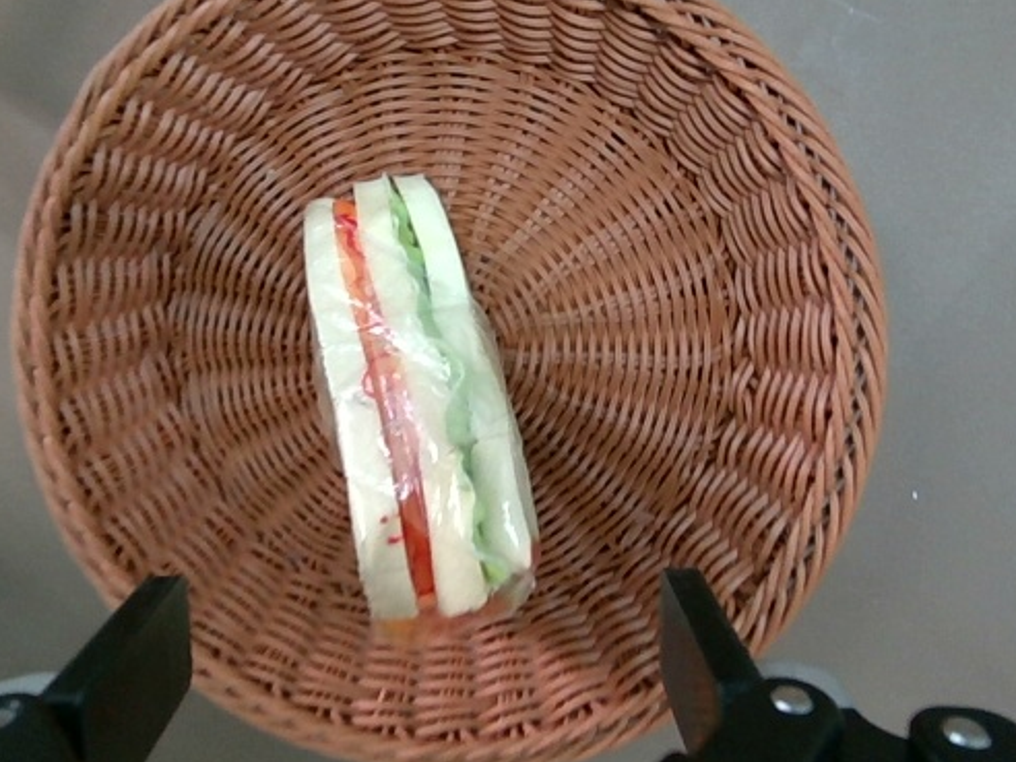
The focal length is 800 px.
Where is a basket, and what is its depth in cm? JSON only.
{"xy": [680, 259], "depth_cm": 29.9}
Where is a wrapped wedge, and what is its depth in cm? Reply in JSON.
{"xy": [414, 405], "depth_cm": 22.6}
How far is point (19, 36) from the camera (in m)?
0.32
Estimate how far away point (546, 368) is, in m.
0.31
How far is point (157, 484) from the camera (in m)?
0.31
